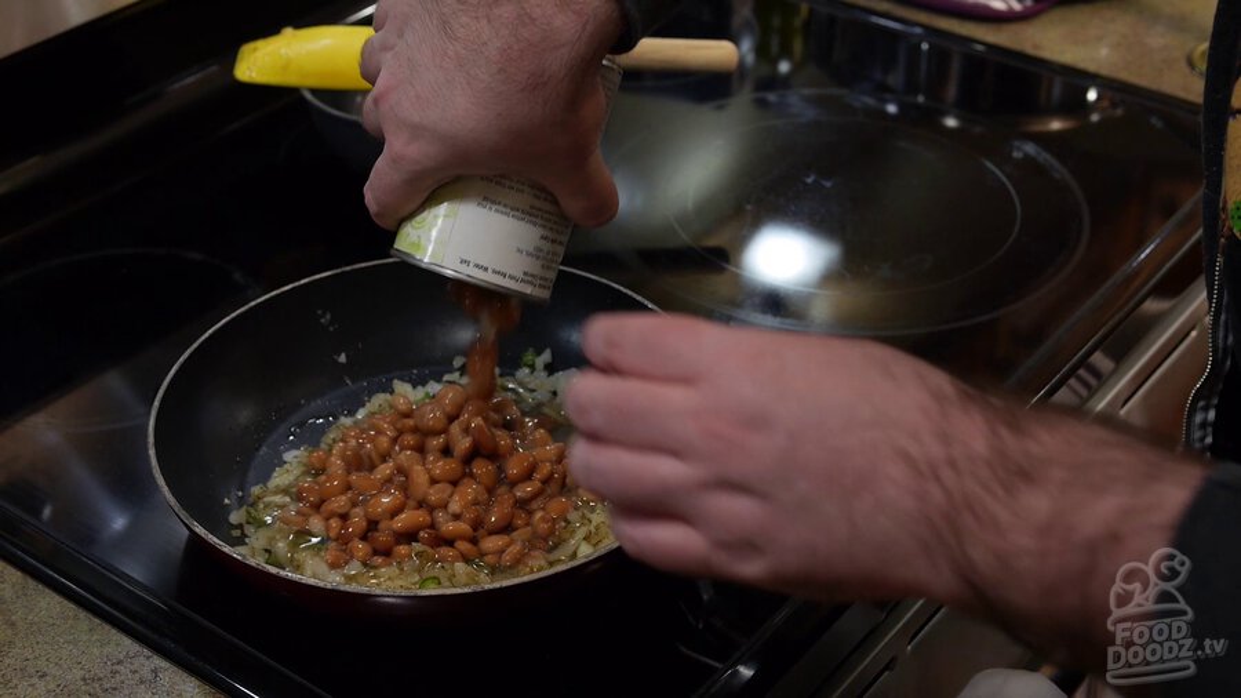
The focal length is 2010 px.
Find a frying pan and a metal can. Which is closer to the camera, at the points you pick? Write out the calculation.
Frying pan: at (330, 380), depth: about 106.7 cm
Metal can: at (494, 228), depth: about 87.0 cm
Comparison: 87.0 < 106.7
Closer: metal can
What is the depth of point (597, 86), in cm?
89.2
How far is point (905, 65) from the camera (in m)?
1.304
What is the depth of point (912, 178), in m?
1.207
